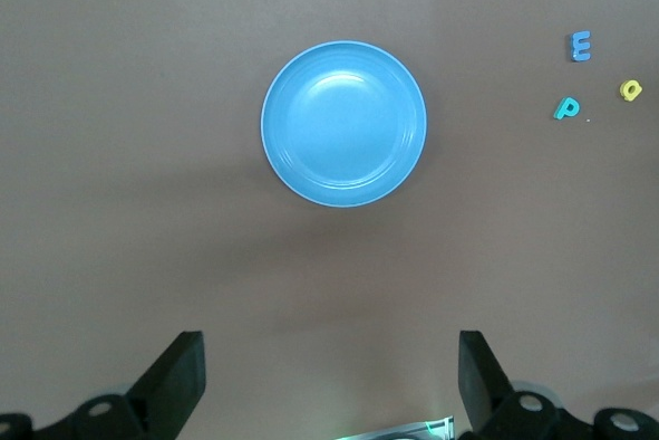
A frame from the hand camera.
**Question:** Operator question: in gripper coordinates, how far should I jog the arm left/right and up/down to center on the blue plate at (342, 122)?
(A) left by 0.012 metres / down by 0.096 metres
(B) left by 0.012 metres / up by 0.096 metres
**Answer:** (B) left by 0.012 metres / up by 0.096 metres

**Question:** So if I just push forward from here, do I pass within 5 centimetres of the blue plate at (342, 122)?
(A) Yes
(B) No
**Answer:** (B) No

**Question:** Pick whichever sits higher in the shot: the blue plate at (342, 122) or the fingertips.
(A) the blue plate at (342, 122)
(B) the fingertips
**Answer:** (A) the blue plate at (342, 122)

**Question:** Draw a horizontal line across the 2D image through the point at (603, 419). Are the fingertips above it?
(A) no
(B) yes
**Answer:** (B) yes

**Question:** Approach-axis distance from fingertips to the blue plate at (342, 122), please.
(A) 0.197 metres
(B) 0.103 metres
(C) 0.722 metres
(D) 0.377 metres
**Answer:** (D) 0.377 metres

